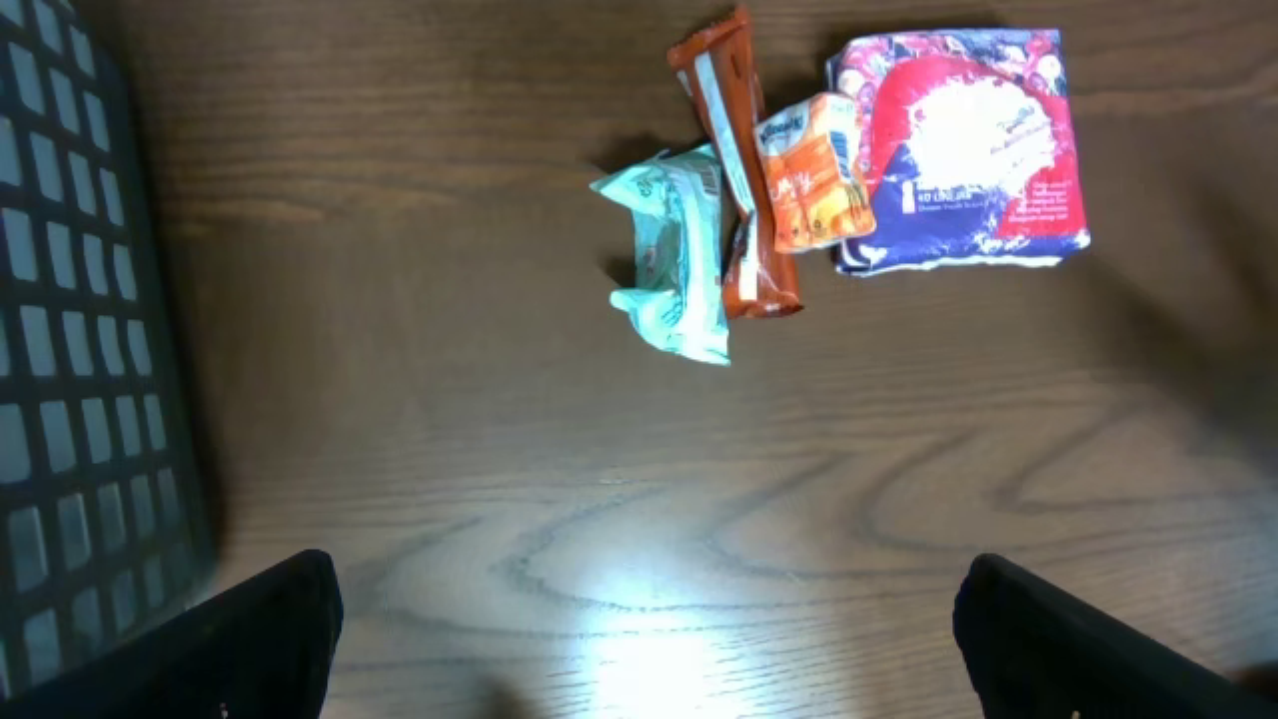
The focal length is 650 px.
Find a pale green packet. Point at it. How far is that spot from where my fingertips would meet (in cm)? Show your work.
Where the fingertips would meet: pixel (638, 591), depth ≈ 9.5 cm
Pale green packet: pixel (667, 188), depth ≈ 33.3 cm
Forward = object depth - fingertip depth = 33.3 - 9.5 = 23.8 cm
Right of the fingertips ≈ 1.3 cm
Down from the fingertips ≈ -12.2 cm
Distance = √(forward² + right² + down²) = √(23.8² + 1.3² + (-12.2)²) = 26.8 cm
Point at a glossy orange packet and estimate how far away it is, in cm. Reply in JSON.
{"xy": [711, 58], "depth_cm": 36.4}
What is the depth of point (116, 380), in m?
0.281
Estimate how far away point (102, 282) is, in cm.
28.4
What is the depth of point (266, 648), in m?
0.081
